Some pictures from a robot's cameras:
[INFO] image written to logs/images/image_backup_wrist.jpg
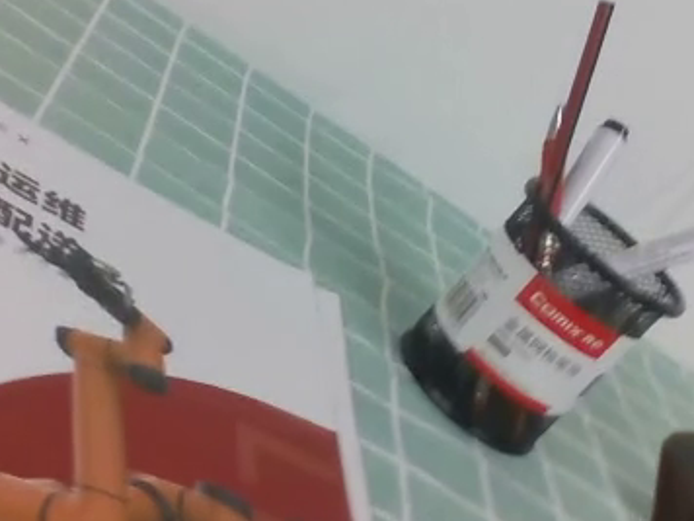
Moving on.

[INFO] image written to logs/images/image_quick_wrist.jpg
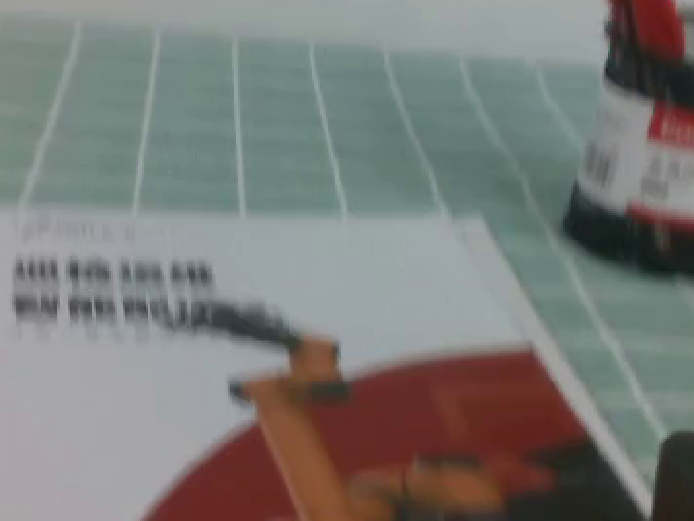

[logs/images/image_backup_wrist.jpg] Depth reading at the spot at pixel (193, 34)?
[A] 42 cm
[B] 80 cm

[B]

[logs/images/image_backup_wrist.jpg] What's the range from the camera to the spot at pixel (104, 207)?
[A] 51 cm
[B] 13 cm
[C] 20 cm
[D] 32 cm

[A]

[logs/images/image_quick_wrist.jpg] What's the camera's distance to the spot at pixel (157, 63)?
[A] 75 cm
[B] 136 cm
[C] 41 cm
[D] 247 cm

[A]

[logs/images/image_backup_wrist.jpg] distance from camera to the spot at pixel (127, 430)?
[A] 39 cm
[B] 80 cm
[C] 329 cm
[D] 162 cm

[A]

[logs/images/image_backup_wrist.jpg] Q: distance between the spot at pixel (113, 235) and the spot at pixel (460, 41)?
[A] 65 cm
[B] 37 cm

[B]

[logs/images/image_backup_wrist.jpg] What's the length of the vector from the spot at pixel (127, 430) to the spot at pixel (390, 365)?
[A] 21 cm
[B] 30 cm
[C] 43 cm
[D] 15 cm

[A]

